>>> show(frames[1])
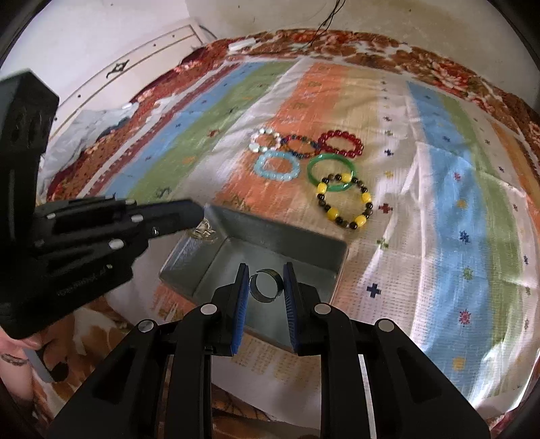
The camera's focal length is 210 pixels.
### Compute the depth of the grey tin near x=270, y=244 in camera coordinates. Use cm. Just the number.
21.2

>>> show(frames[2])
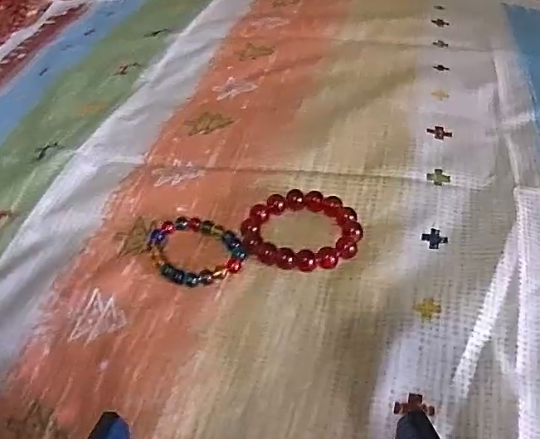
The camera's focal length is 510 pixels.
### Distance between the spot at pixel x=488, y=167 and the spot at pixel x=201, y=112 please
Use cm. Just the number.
24.8

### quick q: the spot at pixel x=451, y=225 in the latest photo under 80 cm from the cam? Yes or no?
Yes.

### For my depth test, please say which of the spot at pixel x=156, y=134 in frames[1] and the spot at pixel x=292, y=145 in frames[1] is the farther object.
spot at pixel x=156, y=134 in frames[1]

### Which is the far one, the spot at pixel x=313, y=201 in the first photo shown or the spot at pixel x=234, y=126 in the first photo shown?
spot at pixel x=234, y=126 in the first photo shown

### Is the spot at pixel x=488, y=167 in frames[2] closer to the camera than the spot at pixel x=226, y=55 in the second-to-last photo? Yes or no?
Yes.

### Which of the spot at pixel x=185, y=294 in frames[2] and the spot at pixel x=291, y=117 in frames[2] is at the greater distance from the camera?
spot at pixel x=291, y=117 in frames[2]

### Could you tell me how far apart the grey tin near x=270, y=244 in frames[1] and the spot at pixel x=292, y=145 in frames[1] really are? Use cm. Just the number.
19.4

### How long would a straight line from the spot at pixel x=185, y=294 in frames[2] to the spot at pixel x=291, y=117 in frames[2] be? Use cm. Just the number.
19.0

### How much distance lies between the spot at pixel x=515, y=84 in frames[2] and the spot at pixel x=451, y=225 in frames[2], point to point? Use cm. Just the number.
21.5

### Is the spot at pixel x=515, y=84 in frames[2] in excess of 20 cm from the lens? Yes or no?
Yes.

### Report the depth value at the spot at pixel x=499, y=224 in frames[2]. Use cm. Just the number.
30.4

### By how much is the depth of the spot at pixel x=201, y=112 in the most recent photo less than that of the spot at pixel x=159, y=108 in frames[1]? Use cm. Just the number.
9.9

